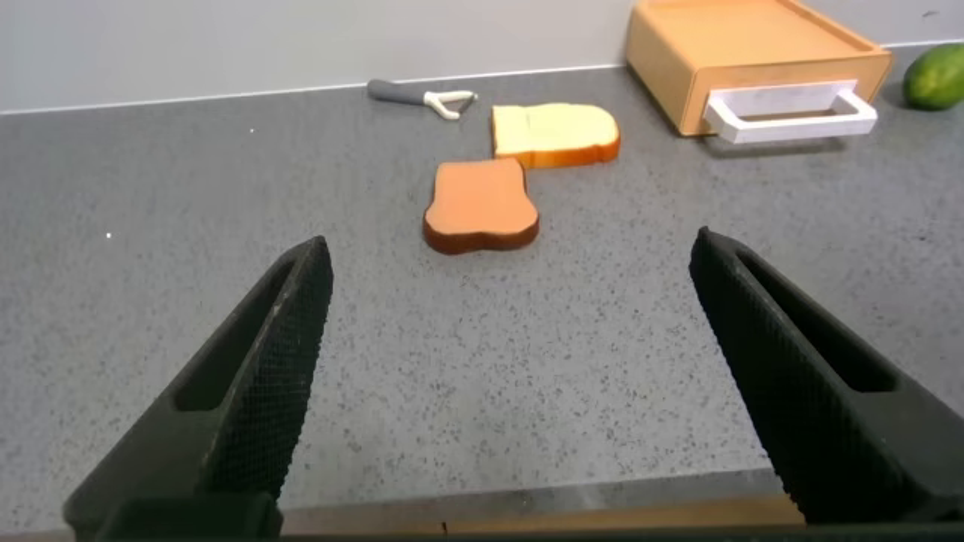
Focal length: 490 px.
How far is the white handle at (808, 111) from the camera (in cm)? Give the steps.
Real size ≈ 15.5 cm
Endpoints: (705, 118), (872, 107)
Size in pixels = √((872 − 705)² + (118 − 107)²) = 167 px
Distance from the camera = focal length × real size / size in pixels = 490 × 15.5 / 167 = 45.5 cm
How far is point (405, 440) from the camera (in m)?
0.293
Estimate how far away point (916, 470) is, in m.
0.062
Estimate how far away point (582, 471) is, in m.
0.274
